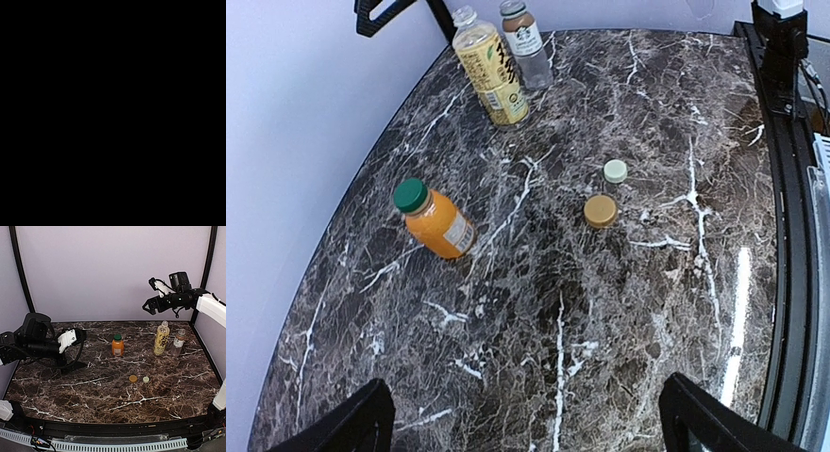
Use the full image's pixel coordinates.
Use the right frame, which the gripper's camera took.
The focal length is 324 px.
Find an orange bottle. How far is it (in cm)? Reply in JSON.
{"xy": [441, 225], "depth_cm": 35.9}
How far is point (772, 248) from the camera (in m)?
0.290
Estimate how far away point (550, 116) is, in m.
0.494
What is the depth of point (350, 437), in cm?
6.4
